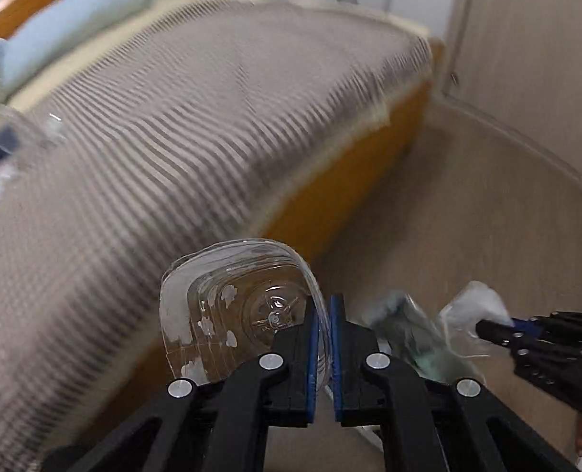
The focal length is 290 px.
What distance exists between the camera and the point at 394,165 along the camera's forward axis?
90.7 cm

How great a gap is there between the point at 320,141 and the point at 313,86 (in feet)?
0.27

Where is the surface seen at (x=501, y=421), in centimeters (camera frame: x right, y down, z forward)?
(4.9, 4.6, 4.7)

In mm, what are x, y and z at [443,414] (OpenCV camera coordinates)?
(39, 49, 60)

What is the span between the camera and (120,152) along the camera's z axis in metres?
0.30

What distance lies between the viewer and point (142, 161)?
284mm

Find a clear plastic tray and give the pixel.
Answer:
(236, 307)

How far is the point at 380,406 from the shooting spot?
0.216 feet

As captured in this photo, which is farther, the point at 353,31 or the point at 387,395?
the point at 353,31

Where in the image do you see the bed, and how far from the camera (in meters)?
[159, 124], 0.325 meters

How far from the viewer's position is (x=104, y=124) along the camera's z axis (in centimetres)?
35.3

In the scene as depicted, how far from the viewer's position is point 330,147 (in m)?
0.38

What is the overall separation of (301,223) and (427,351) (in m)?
0.32

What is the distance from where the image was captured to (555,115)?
2.529 feet

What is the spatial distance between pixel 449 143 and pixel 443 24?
54.3 centimetres

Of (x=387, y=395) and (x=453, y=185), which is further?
(x=453, y=185)

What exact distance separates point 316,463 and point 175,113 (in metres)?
0.65

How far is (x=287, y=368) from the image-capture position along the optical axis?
80 mm

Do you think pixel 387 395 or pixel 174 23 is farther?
pixel 174 23
